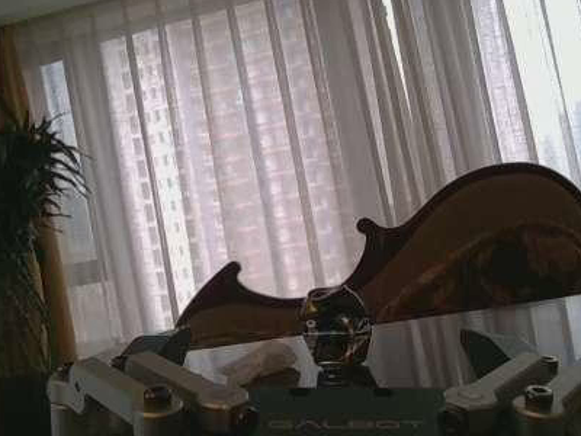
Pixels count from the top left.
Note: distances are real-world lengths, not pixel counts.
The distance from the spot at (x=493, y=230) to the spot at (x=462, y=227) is 183 mm.
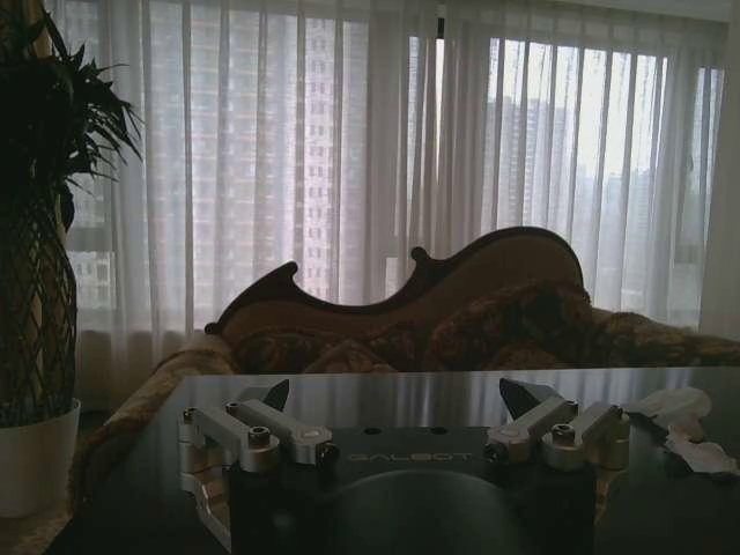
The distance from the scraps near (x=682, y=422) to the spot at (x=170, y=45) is 2584 mm.
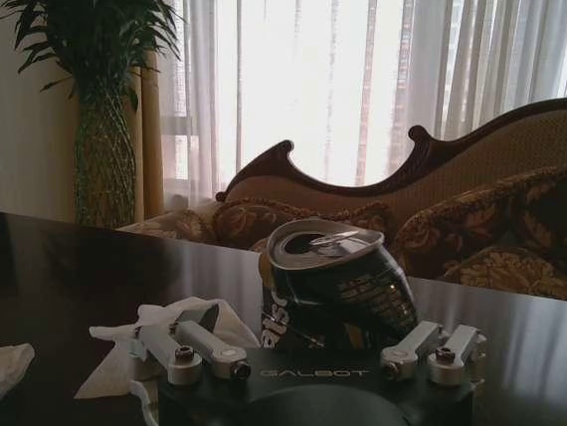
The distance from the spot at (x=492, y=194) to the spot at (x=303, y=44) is 1411 mm.
